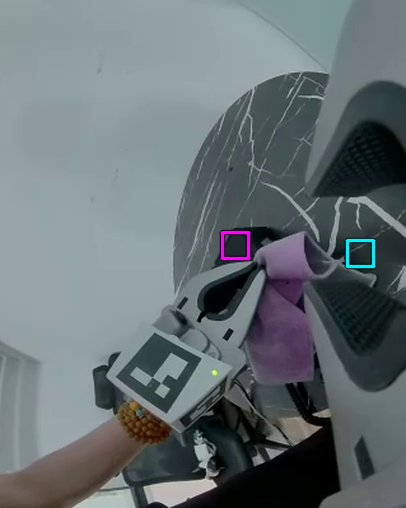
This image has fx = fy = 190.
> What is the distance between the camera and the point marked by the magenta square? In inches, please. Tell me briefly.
About 10.7 inches from the camera.
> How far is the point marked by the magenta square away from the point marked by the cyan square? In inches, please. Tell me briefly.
It comes to 6.5 inches.
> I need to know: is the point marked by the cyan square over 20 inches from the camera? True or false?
false
